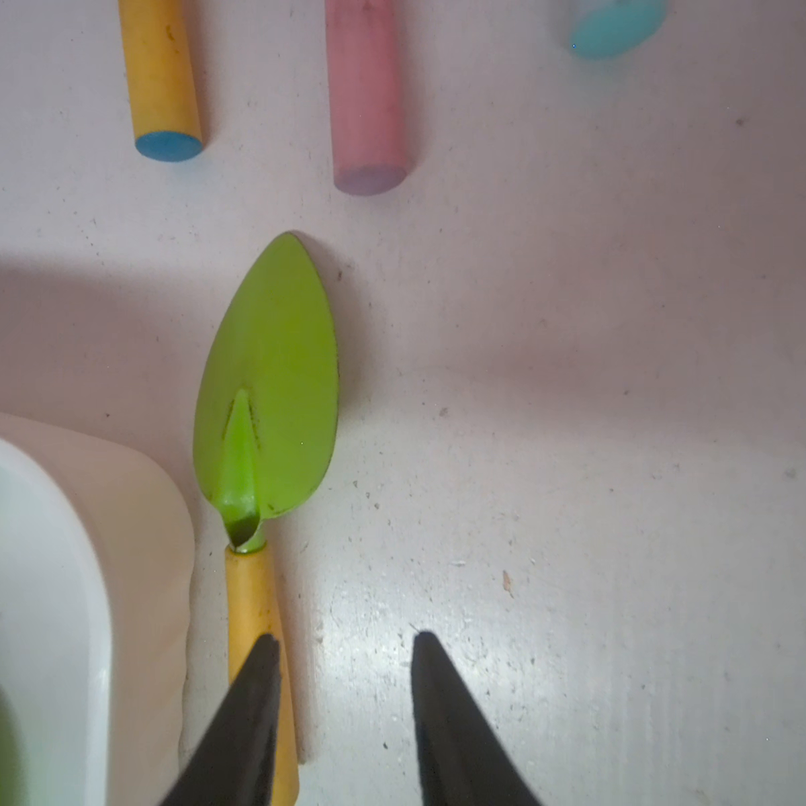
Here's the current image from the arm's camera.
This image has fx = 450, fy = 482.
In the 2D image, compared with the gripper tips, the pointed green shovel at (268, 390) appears higher.
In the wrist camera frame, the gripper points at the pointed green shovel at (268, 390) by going up.
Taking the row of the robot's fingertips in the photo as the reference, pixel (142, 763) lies below it.
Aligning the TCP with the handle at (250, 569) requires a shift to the left.
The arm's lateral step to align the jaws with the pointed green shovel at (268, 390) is 1 in left.
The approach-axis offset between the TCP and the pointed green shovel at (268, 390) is 3 in.
